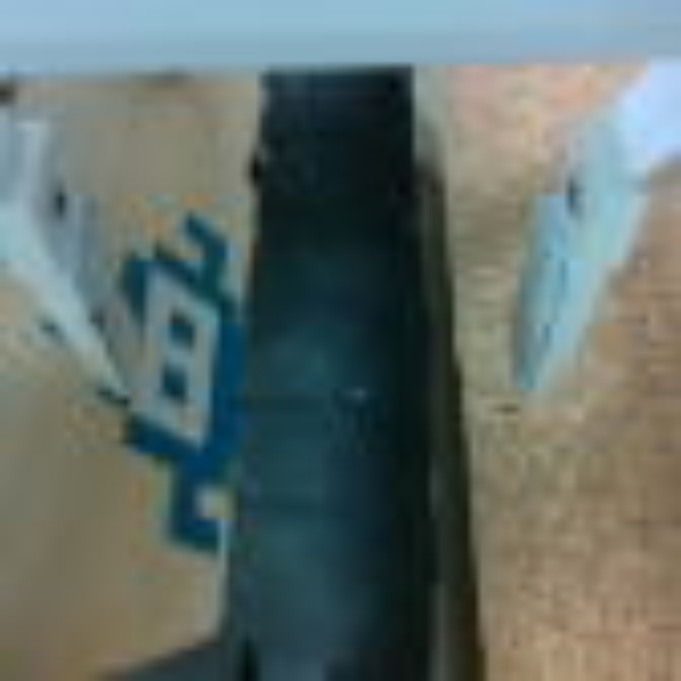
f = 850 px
depth to the black bar handle at <344, 409>: 11.9 cm.
depth to pixel <644, 474>: 24.2 cm.
pixel <620, 498> z distance from camera: 24.3 cm.
pixel <344, 563> depth: 11.0 cm.
closer one (pixel <255, 441>, pixel <149, 644>): Pixel <255, 441>.
farther-by pixel <36, 660> vs pixel <279, 401>: 3.4 cm.
real distance the black bar handle at <344, 409> to pixel <620, 498>: 15.0 cm.
